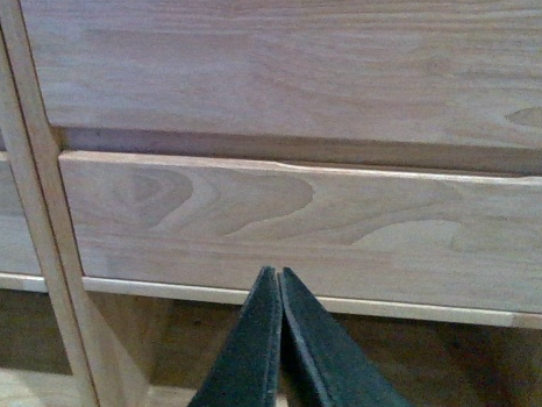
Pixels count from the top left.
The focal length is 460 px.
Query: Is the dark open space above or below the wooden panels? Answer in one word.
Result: Below
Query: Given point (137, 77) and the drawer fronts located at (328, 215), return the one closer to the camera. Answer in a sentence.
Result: Depth-wise, of point (137, 77) and the drawer fronts located at (328, 215), the nearer is point (137, 77).
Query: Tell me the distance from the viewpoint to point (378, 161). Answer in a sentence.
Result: Seen from the camera, point (378, 161) lies at a depth of 14.3 in.
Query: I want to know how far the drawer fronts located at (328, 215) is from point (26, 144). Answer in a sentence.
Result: Going straight from the drawer fronts located at (328, 215) to point (26, 144) covers 9.9 in.
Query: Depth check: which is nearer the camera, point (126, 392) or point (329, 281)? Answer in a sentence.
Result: From the camera's viewpoint, the closer of point (126, 392) and point (329, 281) is point (329, 281).
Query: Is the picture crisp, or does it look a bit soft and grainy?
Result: It looks a bit soft and grainy.
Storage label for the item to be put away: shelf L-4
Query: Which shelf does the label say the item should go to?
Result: Shelf L-4
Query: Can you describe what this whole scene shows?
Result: It is a close view of pale wooden furniture with wide horizontal panels that look like drawer fronts, with visible wood grain. A vertical wooden divider stands on the left, and there is a shadowy open space beneath the lower panel. Dark gripper fingers reach in from the bottom of the picture.
